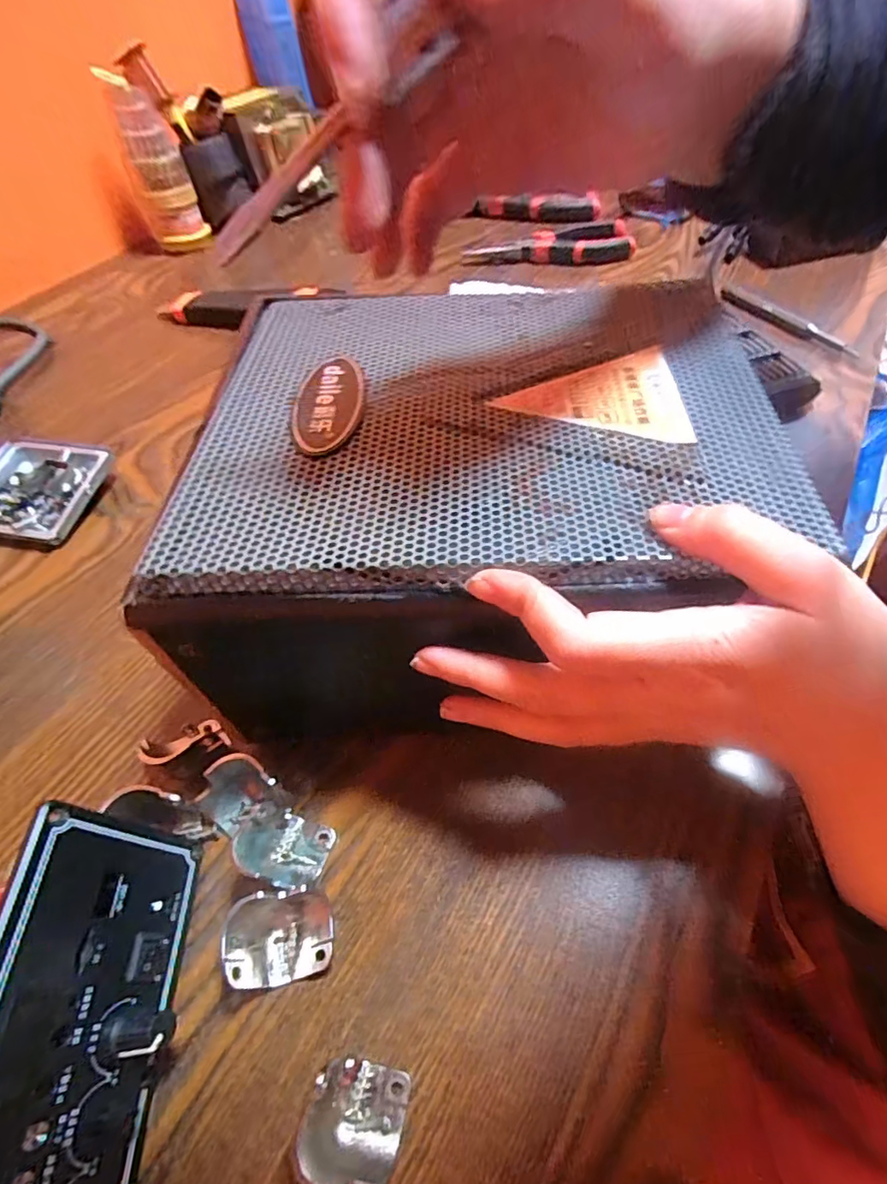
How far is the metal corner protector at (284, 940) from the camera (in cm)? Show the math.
Edges: (220, 940), (334, 940)
Real size: about 4.2 cm
Size in pixels = 334 - 220 = 114 px
Focal length: about 540 px
Distance from the camera = focal length * real size / size in pixels = 540 * 4.2 / 114 = 19.9 cm
